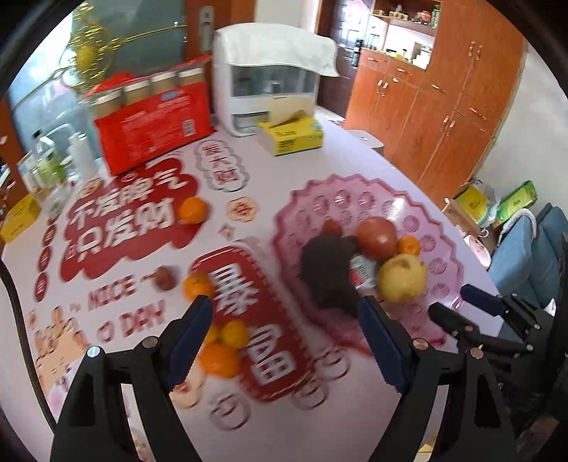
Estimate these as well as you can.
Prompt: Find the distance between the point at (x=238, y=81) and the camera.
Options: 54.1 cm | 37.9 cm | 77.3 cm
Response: 37.9 cm

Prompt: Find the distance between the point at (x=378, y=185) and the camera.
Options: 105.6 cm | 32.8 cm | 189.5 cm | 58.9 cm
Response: 32.8 cm

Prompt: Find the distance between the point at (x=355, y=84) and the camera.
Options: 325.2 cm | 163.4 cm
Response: 163.4 cm

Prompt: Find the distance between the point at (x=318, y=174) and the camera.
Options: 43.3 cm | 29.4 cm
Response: 43.3 cm

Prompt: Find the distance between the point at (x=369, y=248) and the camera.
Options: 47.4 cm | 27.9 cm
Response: 27.9 cm

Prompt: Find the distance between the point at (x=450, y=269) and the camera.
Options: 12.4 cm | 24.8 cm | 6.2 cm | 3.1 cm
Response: 24.8 cm

